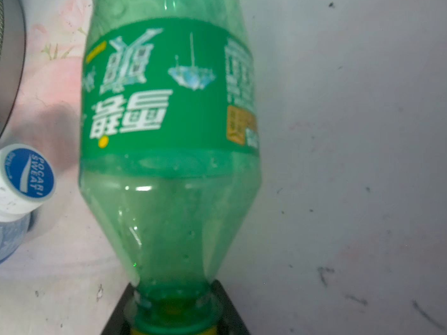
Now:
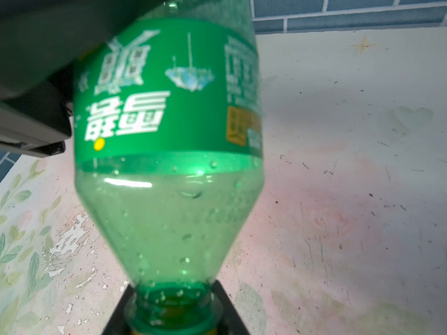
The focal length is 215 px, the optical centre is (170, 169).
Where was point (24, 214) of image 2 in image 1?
out of view
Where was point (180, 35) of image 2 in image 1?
moved
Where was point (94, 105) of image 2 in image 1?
moved
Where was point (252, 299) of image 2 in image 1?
out of view
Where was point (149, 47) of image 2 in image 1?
moved
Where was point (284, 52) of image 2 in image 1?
out of view
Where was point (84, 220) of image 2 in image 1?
out of view
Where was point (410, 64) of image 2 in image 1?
out of view
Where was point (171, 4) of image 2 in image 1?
moved
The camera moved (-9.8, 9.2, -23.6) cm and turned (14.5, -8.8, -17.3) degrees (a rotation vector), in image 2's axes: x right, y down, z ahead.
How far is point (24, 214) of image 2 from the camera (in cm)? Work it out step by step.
In image 1: out of view, so can't triangulate
Depth by eye ≈ 45.8 cm
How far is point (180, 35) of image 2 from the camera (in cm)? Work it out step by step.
In image 1: it moved, so can't triangulate
Depth by eye ≈ 5.0 cm
